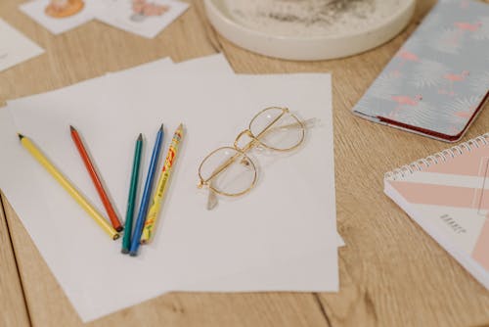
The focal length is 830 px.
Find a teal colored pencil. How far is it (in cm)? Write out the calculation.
Position in the image: (132, 196)
Edges: (124, 253), (140, 134)
Size in pixels = √((140 − 124)² + (253 − 134)²) = 120 px
Actual size ≈ 12.7 cm
Depth = focal length × actual size / size in pixels = 830 × 12.7 / 120 = 87.8 cm
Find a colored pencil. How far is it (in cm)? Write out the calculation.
Position in the image: (146, 195)
Edges: (132, 256), (162, 125)
Size in pixels = √((162 − 132)² + (256 − 125)²) = 134 px
Actual size ≈ 14.0 cm
Depth = focal length × actual size / size in pixels = 830 × 14.0 / 134 = 86.7 cm
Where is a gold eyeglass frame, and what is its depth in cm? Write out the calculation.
Position in the image: (246, 149)
Edges: (200, 188), (294, 115)
Size in pixels = √((294 − 200)² + (188 − 115)²) = 119 px
Actual size ≈ 13.7 cm
Depth = focal length × actual size / size in pixels = 830 × 13.7 / 119 = 95.6 cm
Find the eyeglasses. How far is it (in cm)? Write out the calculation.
Position in the image: (236, 159)
Edges: (199, 187), (293, 115)
Size in pixels = √((293 − 199)² + (187 − 115)²) = 118 px
Actual size ≈ 13.6 cm
Depth = focal length × actual size / size in pixels = 830 × 13.6 / 118 = 95.7 cm
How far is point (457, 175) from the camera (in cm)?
88.1
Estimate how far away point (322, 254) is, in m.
0.856
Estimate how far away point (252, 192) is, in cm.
91.6
